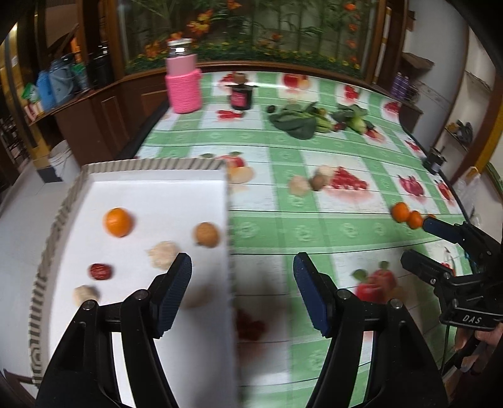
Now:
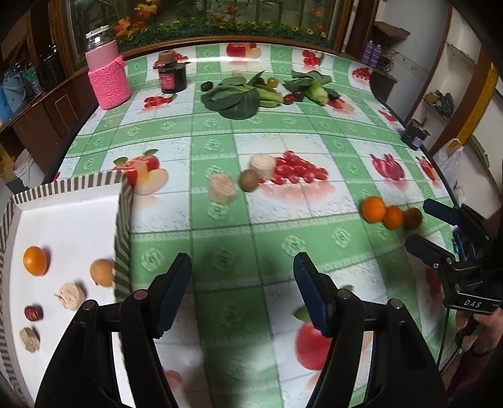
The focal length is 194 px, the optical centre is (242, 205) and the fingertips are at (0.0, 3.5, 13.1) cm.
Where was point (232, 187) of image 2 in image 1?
[305, 186]
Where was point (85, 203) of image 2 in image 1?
[177, 183]
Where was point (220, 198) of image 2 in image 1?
[297, 193]
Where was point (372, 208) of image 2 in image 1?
[399, 211]
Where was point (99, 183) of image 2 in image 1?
[199, 167]
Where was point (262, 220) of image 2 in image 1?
[327, 210]
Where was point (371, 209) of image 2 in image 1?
[399, 212]
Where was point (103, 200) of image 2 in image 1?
[199, 182]
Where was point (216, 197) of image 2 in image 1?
[294, 192]
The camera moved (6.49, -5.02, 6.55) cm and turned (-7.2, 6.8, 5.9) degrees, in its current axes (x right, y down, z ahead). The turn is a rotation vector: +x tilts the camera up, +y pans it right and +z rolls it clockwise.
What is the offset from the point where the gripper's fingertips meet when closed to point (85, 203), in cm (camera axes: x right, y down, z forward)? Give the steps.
Match in image 1: (177, 183)
Lens distortion: too large to triangulate
Estimated depth ≈ 17.7 cm
Right of the camera ≈ -18.9 cm
Down from the camera ≈ -0.3 cm
Offset = (right, down, depth) - fingertips = (-18.9, -0.3, 17.7) - (0.0, 3.5, 13.1) = (-18.9, -3.8, 4.6) cm
Between the fingers? no
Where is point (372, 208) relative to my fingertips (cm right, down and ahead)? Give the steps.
Match in image 1: (399, 211)
Lens distortion: too large to triangulate
Estimated depth ≈ 18.7 cm
Right of the camera ≈ 15.0 cm
Down from the camera ≈ 0.3 cm
Offset = (right, down, depth) - fingertips = (15.0, 0.3, 18.7) - (0.0, 3.5, 13.1) = (15.0, -3.2, 5.6) cm
Between the fingers? no
